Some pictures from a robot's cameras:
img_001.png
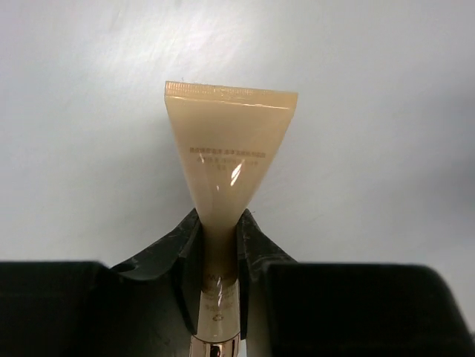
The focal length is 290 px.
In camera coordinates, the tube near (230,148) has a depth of 12 cm.
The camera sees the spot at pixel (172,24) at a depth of 18 cm.
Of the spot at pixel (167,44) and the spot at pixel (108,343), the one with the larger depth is the spot at pixel (167,44).
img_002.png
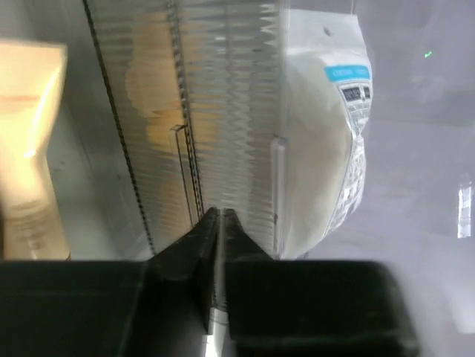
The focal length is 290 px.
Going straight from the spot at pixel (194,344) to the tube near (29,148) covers 13 cm.
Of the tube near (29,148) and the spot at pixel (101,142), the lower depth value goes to the tube near (29,148).
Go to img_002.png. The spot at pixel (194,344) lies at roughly 7 cm from the camera.
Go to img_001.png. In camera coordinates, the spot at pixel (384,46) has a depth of 21 cm.
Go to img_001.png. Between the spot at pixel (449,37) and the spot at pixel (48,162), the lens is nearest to the spot at pixel (48,162).
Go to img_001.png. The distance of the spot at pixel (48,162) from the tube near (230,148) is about 14 cm.
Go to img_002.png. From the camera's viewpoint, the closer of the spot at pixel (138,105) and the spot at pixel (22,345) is the spot at pixel (22,345).
